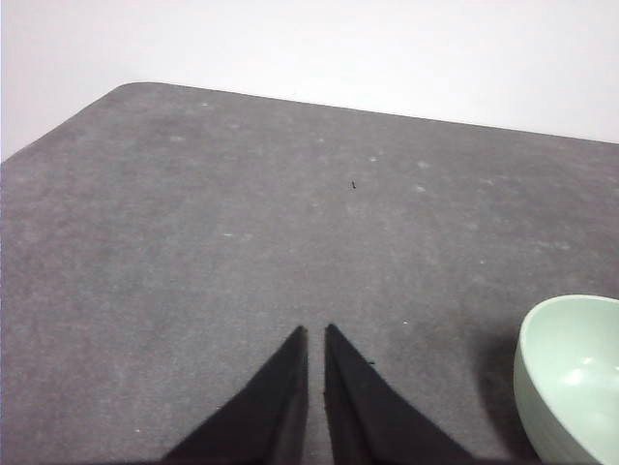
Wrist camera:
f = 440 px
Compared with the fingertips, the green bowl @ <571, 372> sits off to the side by 15.6 centimeters to the right.
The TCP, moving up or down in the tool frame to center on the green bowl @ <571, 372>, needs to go 10.5 centimeters down.
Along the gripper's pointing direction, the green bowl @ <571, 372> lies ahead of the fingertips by 12.0 centimeters.
